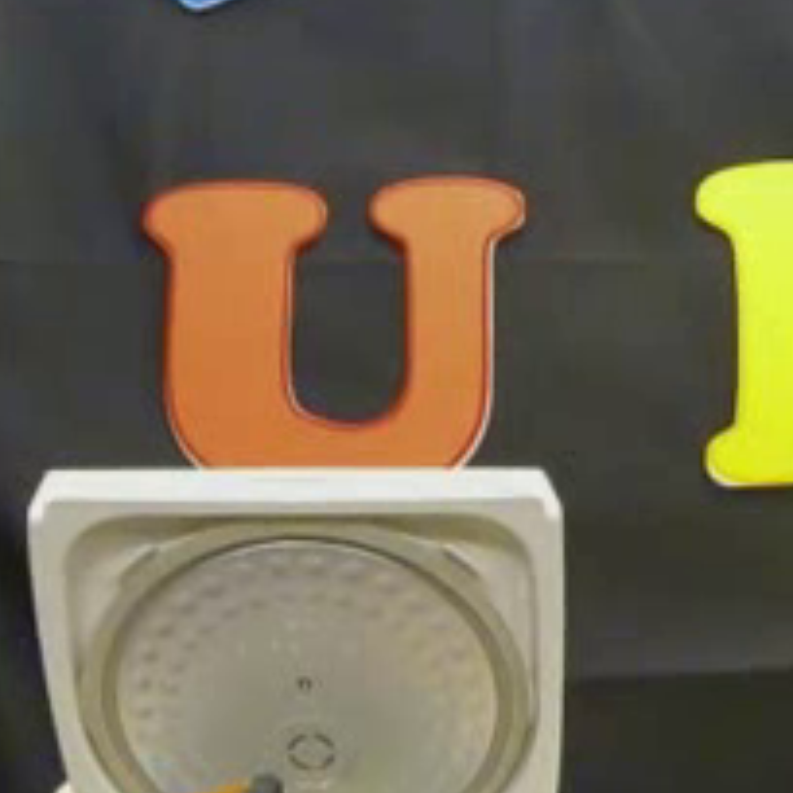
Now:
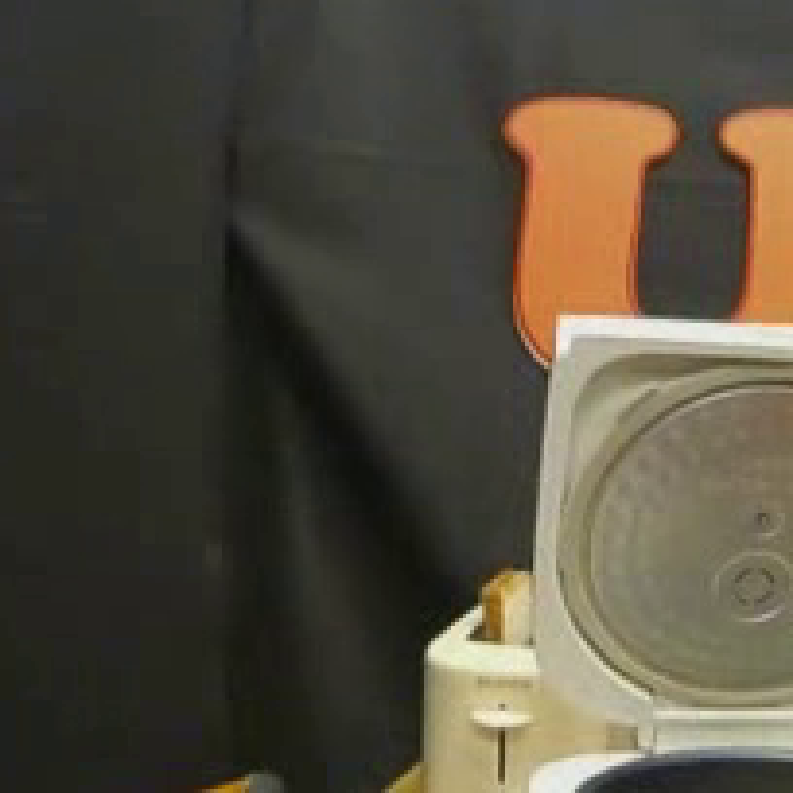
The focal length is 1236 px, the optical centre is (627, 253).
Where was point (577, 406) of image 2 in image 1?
[69, 572]
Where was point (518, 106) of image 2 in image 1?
[158, 196]
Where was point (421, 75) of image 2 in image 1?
[60, 168]
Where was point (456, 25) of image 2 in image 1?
[94, 111]
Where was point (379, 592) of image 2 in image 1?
hidden
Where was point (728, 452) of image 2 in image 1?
[254, 614]
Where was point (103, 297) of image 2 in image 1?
out of view
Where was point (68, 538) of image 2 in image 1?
out of view
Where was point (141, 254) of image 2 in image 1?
out of view
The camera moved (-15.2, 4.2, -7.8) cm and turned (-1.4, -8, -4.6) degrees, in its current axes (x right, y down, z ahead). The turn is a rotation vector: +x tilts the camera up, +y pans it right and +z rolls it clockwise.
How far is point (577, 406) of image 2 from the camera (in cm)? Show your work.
In image 1: (69, 572)
Lens distortion: too large to triangulate
Estimated depth ≈ 57.5 cm
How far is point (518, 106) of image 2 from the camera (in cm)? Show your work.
In image 1: (158, 196)
Lens distortion: too large to triangulate
Estimated depth ≈ 113.2 cm
